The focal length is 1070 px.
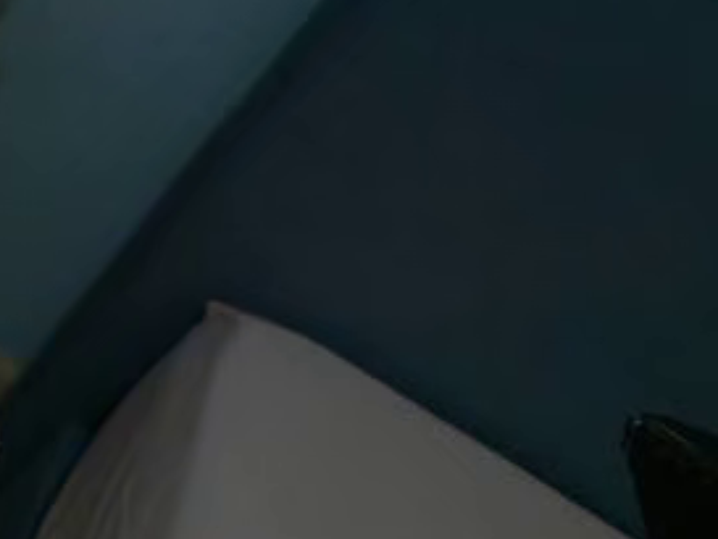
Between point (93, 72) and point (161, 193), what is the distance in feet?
0.368

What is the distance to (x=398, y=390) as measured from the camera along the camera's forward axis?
818 mm

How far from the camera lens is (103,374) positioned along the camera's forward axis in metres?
0.828

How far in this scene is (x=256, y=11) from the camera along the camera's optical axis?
742mm

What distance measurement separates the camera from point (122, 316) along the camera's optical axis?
0.804 meters

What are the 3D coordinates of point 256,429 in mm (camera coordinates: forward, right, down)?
(654, -66, 100)

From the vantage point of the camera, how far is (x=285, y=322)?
0.788m

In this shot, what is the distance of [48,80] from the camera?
0.783 m

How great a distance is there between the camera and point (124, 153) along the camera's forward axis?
32.19 inches

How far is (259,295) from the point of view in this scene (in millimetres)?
778

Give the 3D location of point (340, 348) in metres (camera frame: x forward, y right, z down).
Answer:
(0.799, -0.017, 0.059)

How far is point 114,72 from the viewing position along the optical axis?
0.777 meters

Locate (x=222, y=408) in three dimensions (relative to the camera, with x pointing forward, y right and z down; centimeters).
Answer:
(65.4, -8.7, 8.7)
